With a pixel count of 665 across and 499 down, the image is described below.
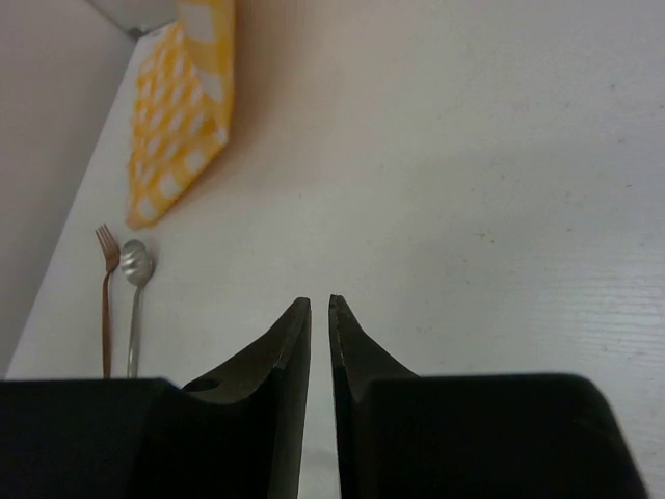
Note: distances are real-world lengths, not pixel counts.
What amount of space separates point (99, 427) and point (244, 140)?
43.9 centimetres

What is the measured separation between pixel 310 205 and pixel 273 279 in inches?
2.83

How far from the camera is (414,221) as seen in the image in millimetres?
302

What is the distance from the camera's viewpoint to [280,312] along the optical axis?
0.342 m

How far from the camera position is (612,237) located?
232mm

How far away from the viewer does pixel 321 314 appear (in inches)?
12.55

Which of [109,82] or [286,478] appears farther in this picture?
[109,82]

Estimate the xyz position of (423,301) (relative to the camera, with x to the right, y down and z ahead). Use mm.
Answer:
(60, 34, 279)

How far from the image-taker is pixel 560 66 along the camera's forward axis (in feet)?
0.917

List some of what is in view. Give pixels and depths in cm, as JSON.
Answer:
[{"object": "spoon", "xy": [134, 265], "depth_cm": 44.7}, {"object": "fork", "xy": [104, 292], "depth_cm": 48.7}]

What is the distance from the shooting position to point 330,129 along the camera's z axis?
14.92 inches

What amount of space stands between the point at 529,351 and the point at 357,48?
30.9cm

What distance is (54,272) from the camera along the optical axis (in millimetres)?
590

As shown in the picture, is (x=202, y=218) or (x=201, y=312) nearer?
(x=201, y=312)

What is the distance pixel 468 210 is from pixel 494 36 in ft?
0.472

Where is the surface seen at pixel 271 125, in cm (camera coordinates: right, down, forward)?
(-6.5, -13.2, 42.6)

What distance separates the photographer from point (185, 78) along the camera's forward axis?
1.663ft

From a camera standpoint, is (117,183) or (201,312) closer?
(201,312)
